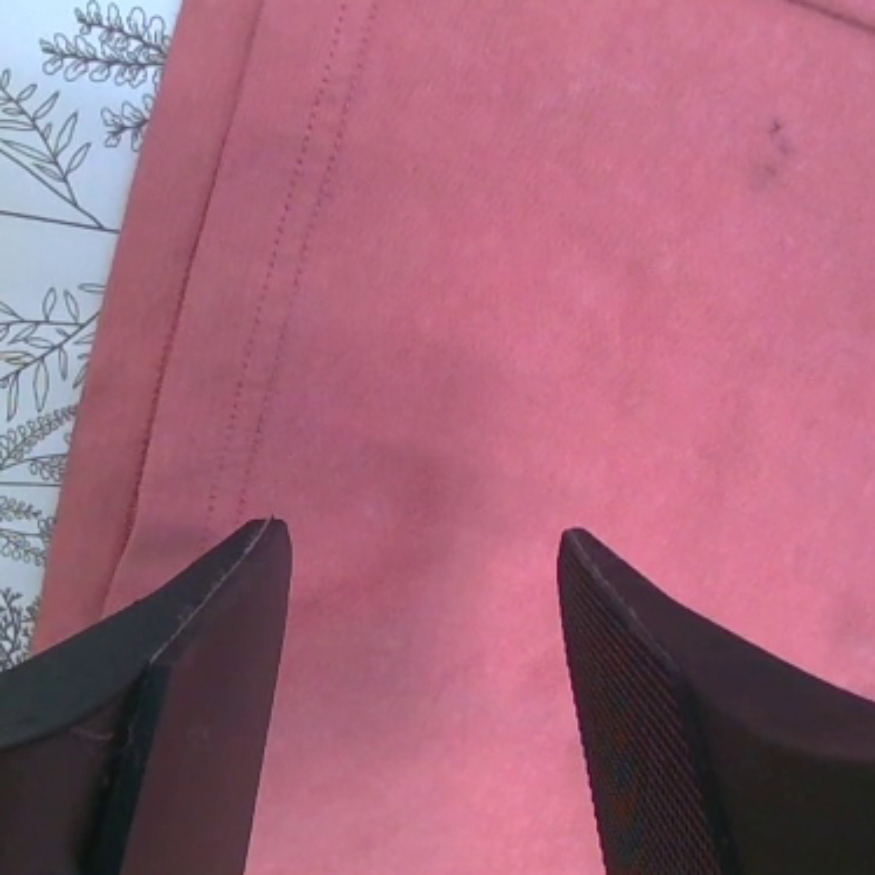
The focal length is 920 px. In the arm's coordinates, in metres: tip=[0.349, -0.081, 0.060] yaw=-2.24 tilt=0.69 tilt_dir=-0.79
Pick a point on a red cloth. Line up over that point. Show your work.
Red cloth: at (611, 200)
Spot straight below the gripper: (397, 481)
Error right in the picture ≈ 0.042 m
Error up in the picture ≈ 0.058 m
Picture right, in the arm's axes = (cos(yaw), sin(yaw)) = (cos(-2.24), sin(-2.24)) = (-0.620, -0.784)
Picture up, in the arm's axes = (-sin(yaw), cos(yaw)) = (0.784, -0.620)
Move = error right × picture right + error up × picture up = 0.042 × (-0.620, -0.784) + 0.058 × (0.784, -0.620) = (0.019, -0.069) m
Target = tip + move = (0.349, -0.081) + (0.019, -0.069) = (0.368, -0.150) m
Distance to move = √(0.019² + (-0.069)²) = 0.072 m
Lined up to begin with (within 0.02 m)? 0.072 ≥ 0.02, so no
